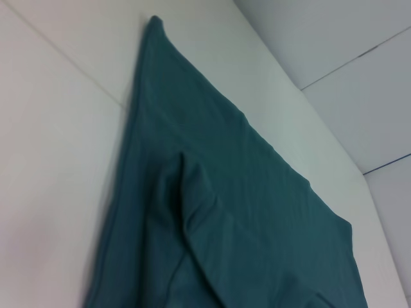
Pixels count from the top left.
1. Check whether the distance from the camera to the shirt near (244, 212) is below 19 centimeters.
nope
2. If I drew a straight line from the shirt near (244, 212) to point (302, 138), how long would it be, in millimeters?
389 millimeters
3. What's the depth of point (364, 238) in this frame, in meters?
0.825 meters
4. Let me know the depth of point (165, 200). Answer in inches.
11.8 inches
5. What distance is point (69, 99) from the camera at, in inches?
11.4 inches
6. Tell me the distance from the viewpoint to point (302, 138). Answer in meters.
0.775 meters
